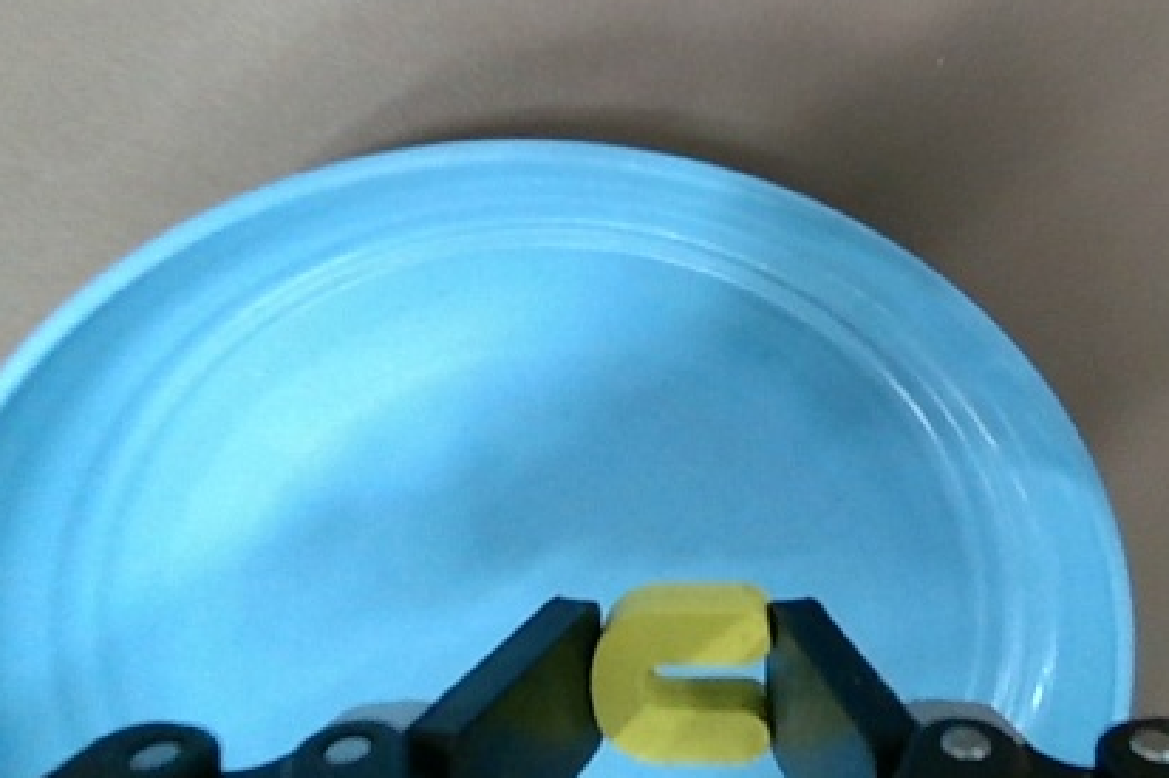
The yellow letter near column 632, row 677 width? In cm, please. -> Approx. 2.3 cm
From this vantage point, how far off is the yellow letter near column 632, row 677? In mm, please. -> Approx. 137 mm
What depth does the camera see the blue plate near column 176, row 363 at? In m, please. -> Approx. 0.171 m
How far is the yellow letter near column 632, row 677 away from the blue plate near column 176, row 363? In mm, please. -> Approx. 90 mm
